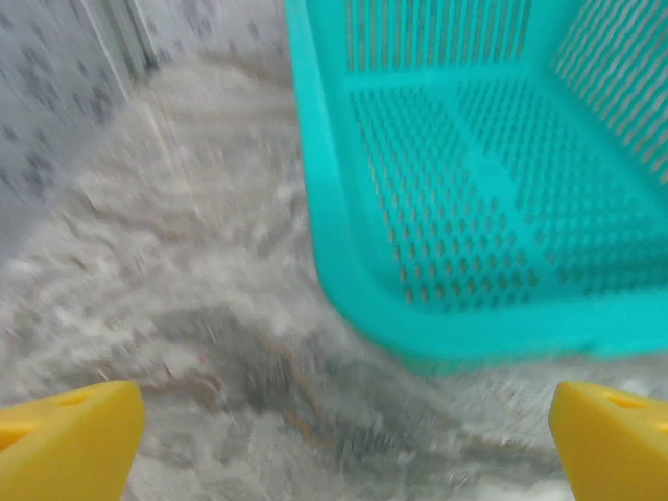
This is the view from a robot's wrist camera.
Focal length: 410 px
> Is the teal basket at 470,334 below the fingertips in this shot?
No.
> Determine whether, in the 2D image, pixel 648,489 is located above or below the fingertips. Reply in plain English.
Pixel 648,489 appears below the fingertips in the 2D image.
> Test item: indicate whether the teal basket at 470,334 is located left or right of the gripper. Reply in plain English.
Looks like right.
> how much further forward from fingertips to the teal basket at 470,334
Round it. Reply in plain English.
Approx. 1 inch.
